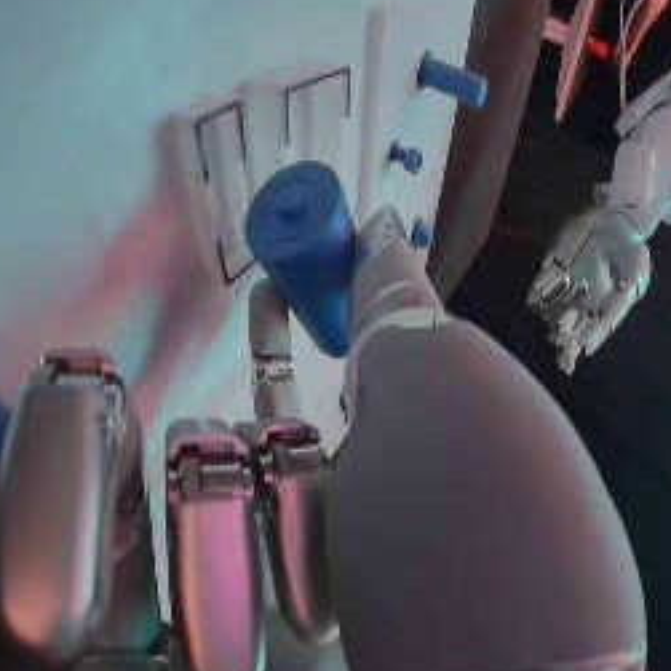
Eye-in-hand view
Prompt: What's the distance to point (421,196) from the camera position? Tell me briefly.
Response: Point (421,196) has a depth from the camera of 12.1 inches.

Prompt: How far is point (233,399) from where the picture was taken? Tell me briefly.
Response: Point (233,399) sits 7.6 inches from the camera.

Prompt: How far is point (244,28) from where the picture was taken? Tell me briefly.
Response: In camera coordinates, point (244,28) has a depth of 4.4 inches.

